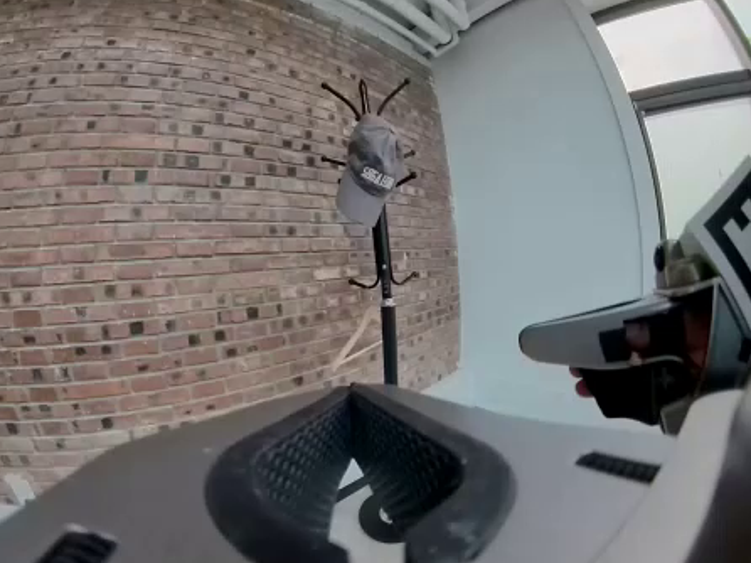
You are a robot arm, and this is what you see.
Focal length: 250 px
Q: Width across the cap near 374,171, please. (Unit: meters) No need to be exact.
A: 0.14
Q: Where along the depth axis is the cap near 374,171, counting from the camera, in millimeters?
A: 574
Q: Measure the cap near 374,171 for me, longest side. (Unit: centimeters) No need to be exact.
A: 25
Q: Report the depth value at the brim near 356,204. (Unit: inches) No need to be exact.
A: 24
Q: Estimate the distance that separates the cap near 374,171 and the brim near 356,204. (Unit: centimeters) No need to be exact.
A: 9
